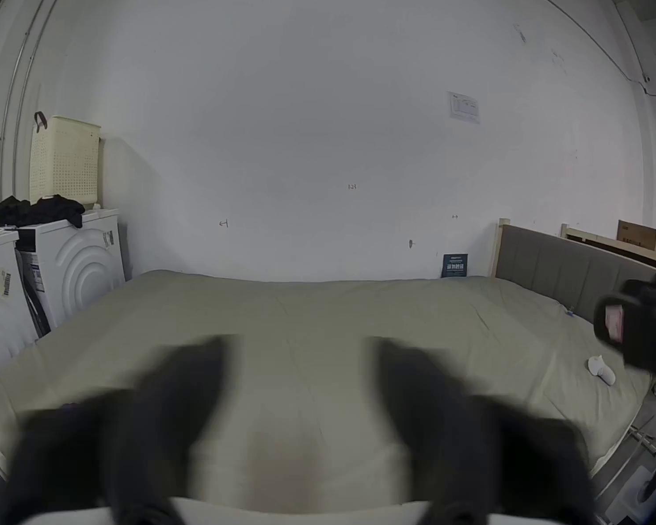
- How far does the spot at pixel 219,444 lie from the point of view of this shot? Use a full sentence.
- From where the picture was taken, the spot at pixel 219,444 is about 35.6 centimetres away.
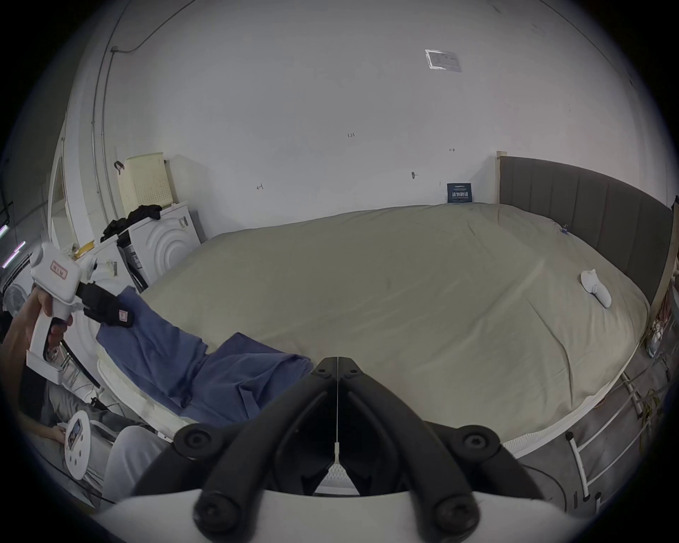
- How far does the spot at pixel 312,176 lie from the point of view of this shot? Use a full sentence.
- From where the picture was taken, the spot at pixel 312,176 is about 114.2 centimetres away.
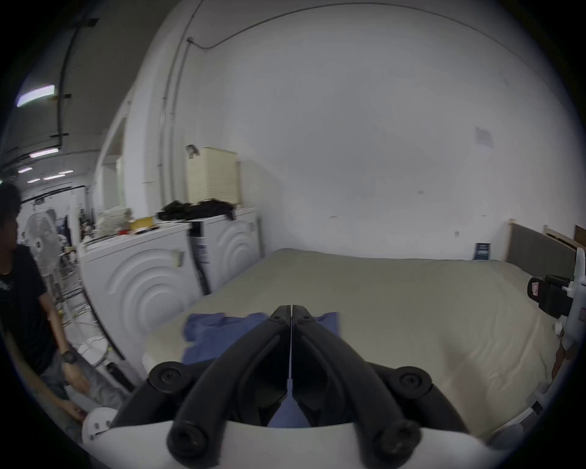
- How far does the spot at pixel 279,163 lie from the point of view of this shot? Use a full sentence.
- From where the picture was taken, the spot at pixel 279,163 is about 131.2 centimetres away.
